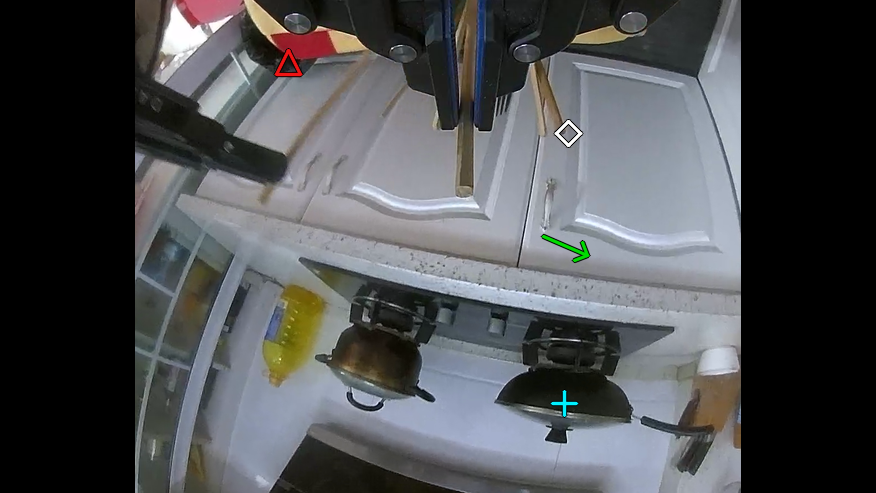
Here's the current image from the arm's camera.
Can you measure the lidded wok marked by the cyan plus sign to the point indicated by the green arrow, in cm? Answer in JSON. {"answer_cm": 30.2}
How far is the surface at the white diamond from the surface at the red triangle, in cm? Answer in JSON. {"answer_cm": 85.8}
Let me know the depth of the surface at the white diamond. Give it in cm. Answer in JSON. {"answer_cm": 65.5}
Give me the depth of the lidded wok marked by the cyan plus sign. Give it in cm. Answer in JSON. {"answer_cm": 58.7}
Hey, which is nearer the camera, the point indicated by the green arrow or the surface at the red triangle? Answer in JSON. {"answer": "point indicated by the green arrow"}
